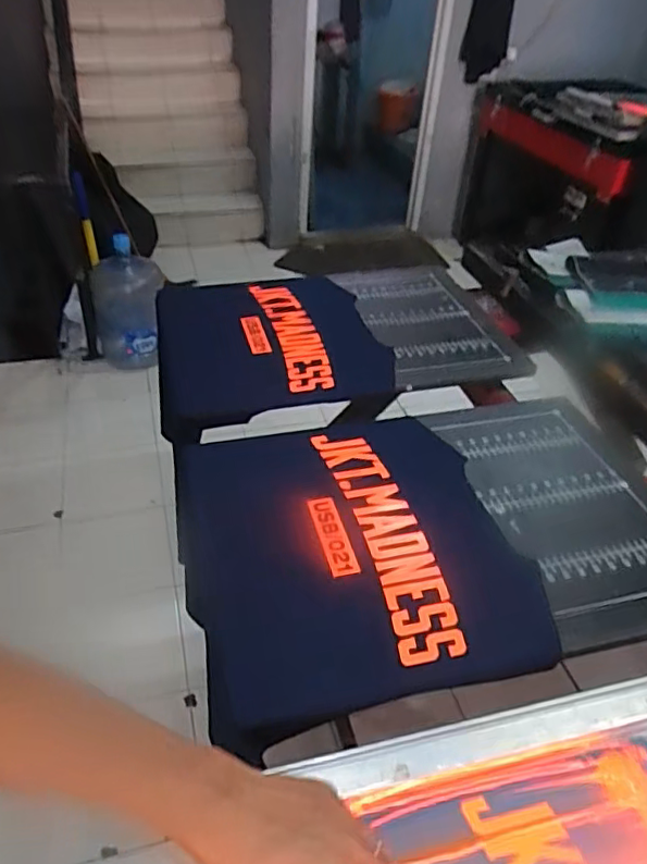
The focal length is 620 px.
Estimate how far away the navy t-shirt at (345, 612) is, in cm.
75.4
